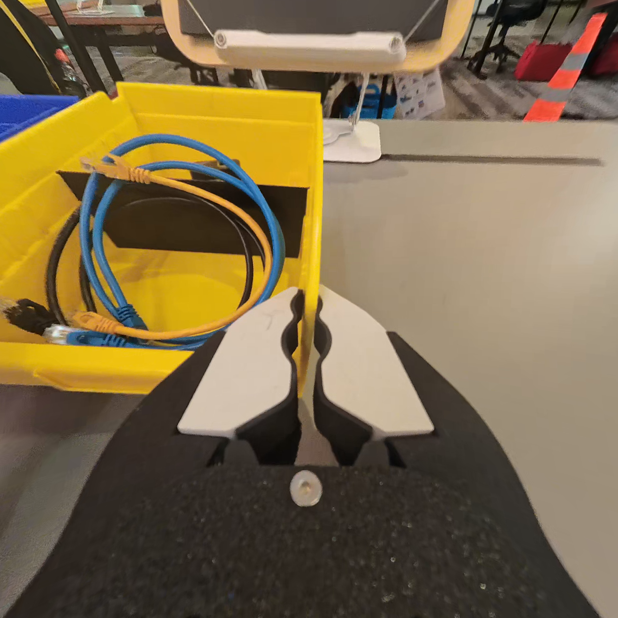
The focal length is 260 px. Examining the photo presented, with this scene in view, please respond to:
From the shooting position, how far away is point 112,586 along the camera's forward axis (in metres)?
0.038

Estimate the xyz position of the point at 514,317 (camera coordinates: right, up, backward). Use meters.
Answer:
(0.174, -0.007, -0.220)

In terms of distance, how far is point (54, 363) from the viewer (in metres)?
0.131

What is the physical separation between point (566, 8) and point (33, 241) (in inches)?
236.52

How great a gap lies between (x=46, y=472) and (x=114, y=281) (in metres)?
0.123

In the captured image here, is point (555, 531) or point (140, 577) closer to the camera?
point (140, 577)

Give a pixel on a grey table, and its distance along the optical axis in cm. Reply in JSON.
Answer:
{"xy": [468, 267], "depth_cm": 25.7}

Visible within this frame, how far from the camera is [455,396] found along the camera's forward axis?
7.2cm

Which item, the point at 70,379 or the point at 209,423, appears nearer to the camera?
the point at 209,423

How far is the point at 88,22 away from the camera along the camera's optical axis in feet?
5.250

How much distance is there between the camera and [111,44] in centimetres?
178.9

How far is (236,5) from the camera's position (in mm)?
279

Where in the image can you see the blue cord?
(87, 214)

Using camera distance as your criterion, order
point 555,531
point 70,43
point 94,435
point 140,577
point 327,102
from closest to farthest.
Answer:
point 140,577 < point 555,531 < point 94,435 < point 70,43 < point 327,102

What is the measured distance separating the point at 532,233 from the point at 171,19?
47.4 centimetres

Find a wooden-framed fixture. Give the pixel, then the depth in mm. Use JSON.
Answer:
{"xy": [311, 50], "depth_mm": 281}

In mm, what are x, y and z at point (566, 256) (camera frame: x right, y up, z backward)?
(263, 53, -264)

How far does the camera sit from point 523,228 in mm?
294

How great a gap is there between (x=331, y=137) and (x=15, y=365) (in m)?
0.475

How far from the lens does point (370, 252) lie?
27.3 cm
